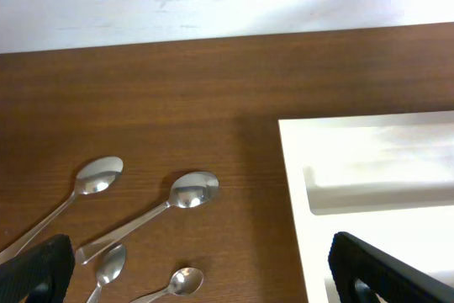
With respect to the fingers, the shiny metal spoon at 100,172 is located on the left.
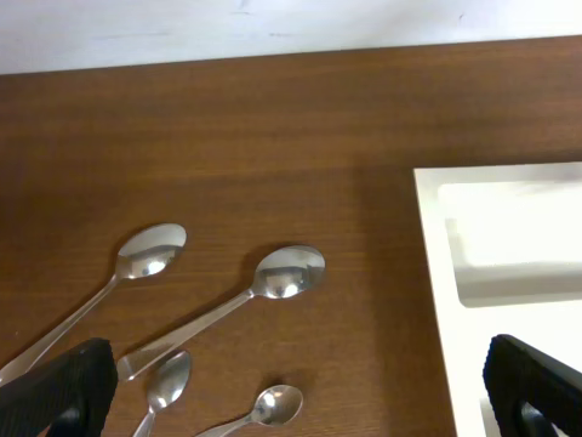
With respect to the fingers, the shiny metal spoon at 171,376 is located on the left.
